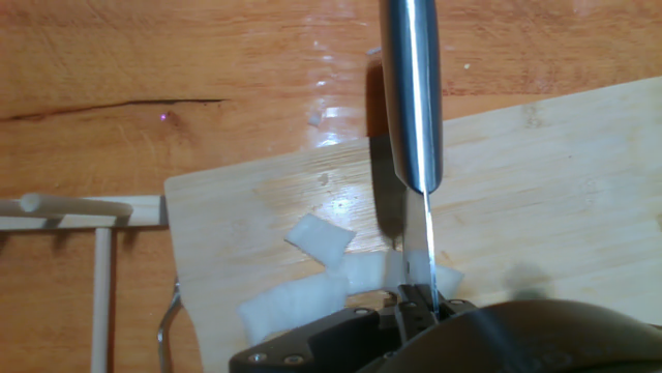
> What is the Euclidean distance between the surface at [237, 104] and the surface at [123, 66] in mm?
84
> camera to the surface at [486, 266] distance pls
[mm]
296
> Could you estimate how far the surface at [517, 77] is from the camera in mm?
321
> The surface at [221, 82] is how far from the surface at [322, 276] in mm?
149
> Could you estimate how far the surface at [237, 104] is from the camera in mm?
322
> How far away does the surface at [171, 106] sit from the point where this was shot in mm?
323
